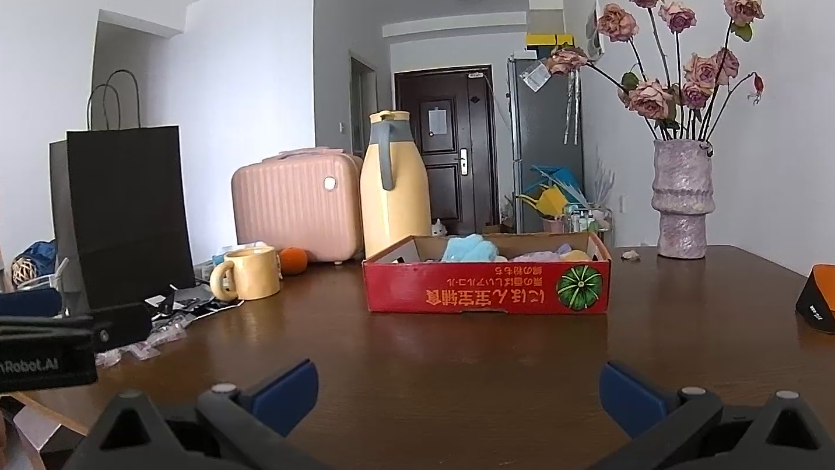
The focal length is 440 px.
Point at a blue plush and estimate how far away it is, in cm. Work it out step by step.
Position in the image: (470, 248)
Endpoints: (446, 248), (495, 248)
Size in pixels = 495 - 446 = 49 px
Actual size ≈ 7.5 cm
Distance = focal length × actual size / size in pixels = 440 × 7.5 / 49 = 67.3 cm
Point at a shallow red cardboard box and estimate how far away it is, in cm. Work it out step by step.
Position in the image: (402, 282)
Endpoints: (363, 273), (610, 273)
Size in pixels = 610 - 363 = 247 px
Actual size ≈ 33.1 cm
Distance = focal length × actual size / size in pixels = 440 × 33.1 / 247 = 59.0 cm
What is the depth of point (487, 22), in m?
4.37
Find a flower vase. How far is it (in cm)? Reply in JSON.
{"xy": [684, 201], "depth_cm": 77.3}
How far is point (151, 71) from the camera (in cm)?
299.4
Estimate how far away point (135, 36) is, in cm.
293.0
